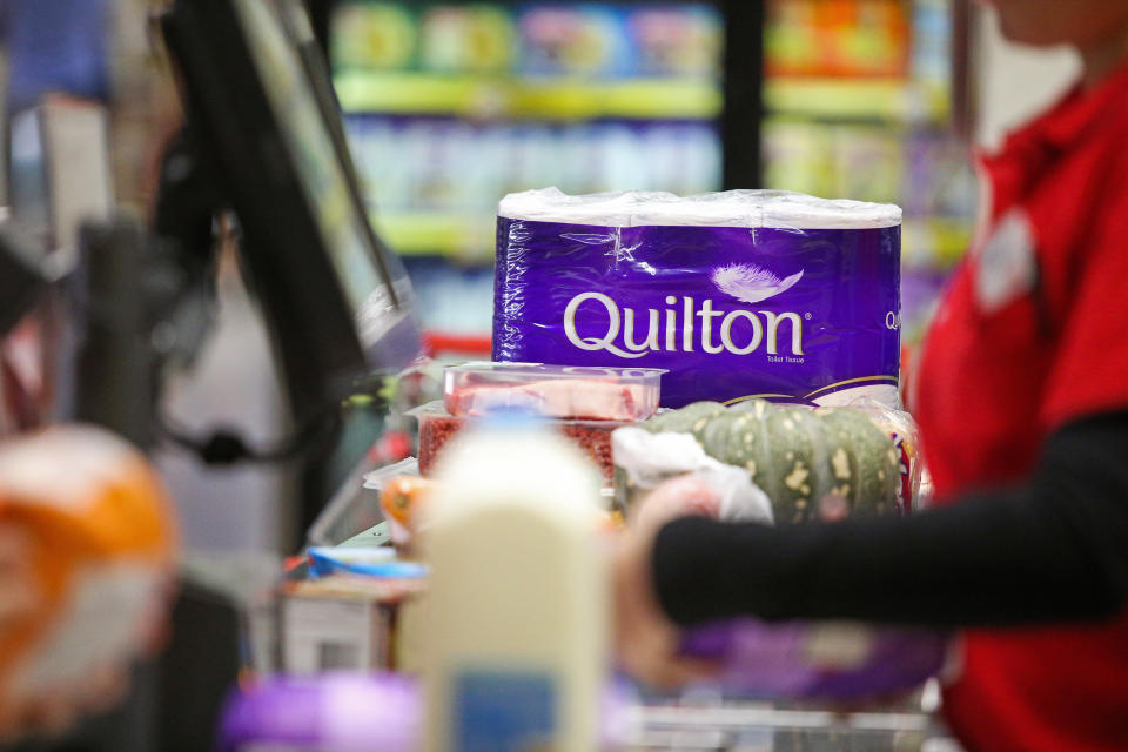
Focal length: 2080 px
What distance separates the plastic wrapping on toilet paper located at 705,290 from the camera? 1.80 m.
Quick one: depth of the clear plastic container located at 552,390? 1.65 m.
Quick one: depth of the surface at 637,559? 1.13 m.
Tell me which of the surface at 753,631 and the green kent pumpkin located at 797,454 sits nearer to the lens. The surface at 753,631.
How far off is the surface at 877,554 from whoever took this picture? 1.13 m.
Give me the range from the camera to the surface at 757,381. 1.79 m.
